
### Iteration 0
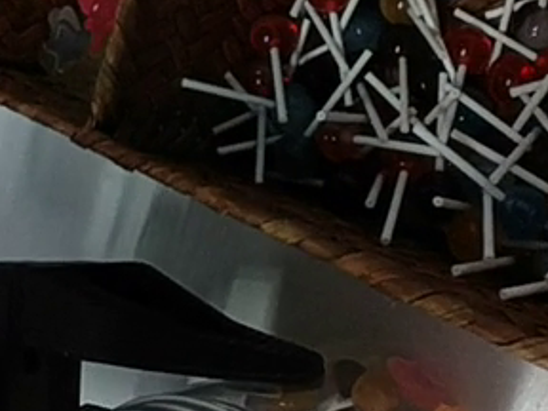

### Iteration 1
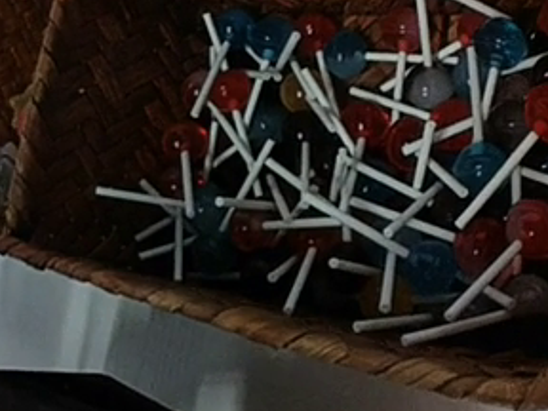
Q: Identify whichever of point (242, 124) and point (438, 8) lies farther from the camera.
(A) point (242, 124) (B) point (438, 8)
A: (A) point (242, 124)
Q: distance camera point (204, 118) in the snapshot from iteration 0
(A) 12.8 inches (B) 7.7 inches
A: (B) 7.7 inches
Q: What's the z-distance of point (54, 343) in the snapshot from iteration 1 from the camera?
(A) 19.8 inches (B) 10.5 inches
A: (B) 10.5 inches
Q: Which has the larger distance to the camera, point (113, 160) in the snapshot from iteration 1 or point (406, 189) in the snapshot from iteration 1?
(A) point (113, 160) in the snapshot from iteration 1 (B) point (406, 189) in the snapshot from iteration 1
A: (A) point (113, 160) in the snapshot from iteration 1
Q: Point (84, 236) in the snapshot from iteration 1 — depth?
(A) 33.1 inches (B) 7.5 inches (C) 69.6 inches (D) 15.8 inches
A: (B) 7.5 inches
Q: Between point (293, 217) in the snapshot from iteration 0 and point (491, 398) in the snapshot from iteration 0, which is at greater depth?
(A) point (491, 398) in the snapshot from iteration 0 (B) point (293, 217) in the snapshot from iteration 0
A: (A) point (491, 398) in the snapshot from iteration 0
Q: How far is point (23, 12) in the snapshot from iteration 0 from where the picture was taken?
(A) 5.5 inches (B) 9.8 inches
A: (B) 9.8 inches
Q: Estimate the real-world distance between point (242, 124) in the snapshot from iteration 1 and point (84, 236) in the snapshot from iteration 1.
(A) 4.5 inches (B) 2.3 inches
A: (B) 2.3 inches
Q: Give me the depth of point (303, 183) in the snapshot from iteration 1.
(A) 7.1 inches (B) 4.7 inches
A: (A) 7.1 inches
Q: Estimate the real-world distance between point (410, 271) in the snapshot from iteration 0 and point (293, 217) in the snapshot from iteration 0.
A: 1.2 inches
